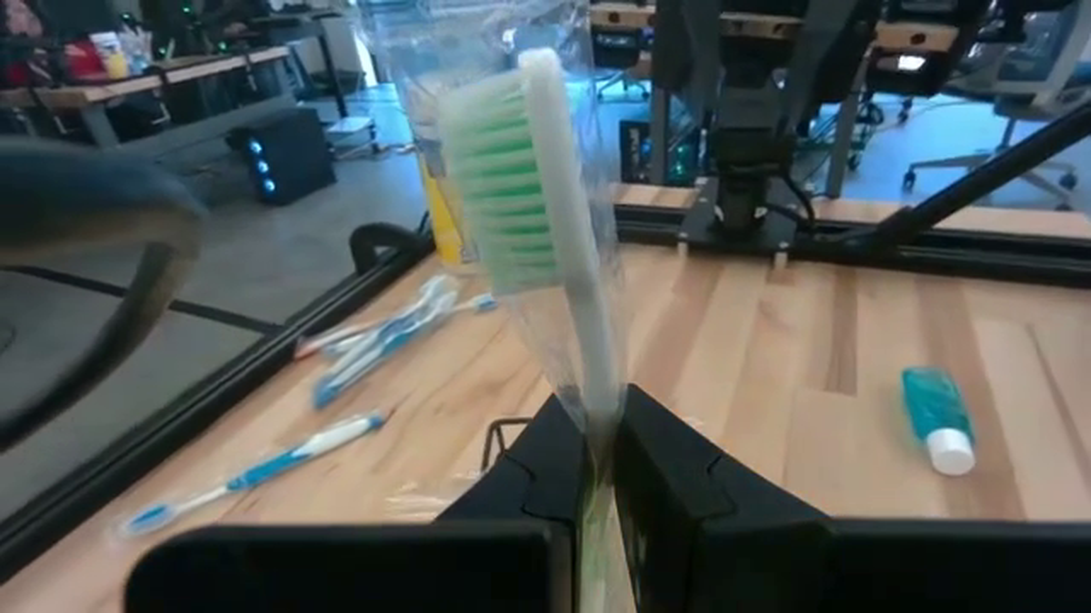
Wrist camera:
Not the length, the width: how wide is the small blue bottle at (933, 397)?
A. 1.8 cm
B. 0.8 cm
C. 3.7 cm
C
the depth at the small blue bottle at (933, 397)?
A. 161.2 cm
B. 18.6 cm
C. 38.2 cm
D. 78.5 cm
C
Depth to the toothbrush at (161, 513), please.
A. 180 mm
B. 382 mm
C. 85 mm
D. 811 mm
B
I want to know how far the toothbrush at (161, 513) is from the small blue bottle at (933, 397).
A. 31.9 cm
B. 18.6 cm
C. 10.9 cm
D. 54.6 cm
D
